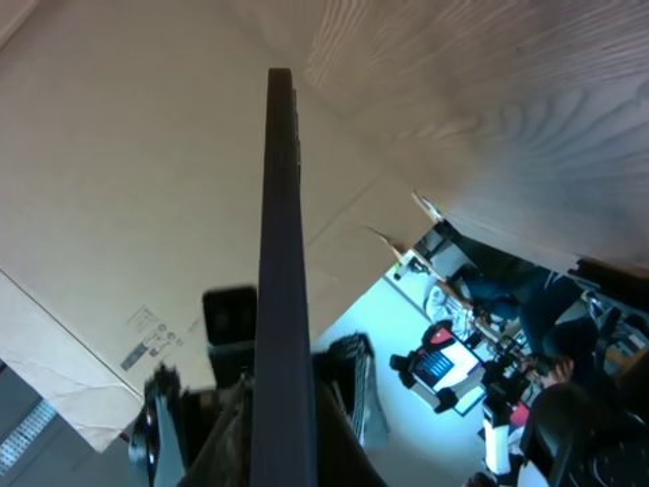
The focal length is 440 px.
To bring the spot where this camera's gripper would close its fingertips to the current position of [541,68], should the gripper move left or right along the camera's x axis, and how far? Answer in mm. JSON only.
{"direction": "right", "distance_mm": 128}

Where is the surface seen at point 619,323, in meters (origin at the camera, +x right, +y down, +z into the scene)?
(0.256, 0.070, 0.396)

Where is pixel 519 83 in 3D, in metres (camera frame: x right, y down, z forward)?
(0.121, -0.100, 0.279)

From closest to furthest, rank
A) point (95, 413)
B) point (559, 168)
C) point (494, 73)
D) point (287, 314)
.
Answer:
point (287, 314), point (494, 73), point (559, 168), point (95, 413)

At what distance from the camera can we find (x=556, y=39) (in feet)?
0.74

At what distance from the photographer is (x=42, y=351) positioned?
0.84m

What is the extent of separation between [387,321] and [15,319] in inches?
131.51

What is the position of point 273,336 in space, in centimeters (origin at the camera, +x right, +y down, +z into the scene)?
(-0.9, 1.6, 7.7)

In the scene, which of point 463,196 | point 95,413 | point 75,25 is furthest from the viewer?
point 95,413

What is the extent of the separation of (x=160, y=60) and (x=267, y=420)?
0.87 m

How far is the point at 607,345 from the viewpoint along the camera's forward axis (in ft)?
1.34

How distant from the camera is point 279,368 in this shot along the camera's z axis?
71 mm

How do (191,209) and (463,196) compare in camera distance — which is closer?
(463,196)

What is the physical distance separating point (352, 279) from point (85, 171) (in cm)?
55.4

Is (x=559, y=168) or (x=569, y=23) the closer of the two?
(x=569, y=23)

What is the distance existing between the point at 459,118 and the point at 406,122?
0.405 ft

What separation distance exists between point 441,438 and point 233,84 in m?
3.29

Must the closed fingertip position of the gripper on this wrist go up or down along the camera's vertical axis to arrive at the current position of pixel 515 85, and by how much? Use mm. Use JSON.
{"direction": "up", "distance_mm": 135}

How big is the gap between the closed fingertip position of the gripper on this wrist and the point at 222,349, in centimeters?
22.4

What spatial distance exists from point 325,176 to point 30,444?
9.606 ft

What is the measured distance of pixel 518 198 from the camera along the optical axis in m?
0.43

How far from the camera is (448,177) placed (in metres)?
0.55

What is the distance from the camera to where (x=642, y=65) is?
20.0 centimetres

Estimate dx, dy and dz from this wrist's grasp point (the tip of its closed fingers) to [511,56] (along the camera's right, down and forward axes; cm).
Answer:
(11.6, -14.4, 16.8)

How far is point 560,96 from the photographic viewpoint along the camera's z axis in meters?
0.26

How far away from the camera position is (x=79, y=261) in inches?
32.48

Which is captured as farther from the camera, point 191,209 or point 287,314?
point 191,209
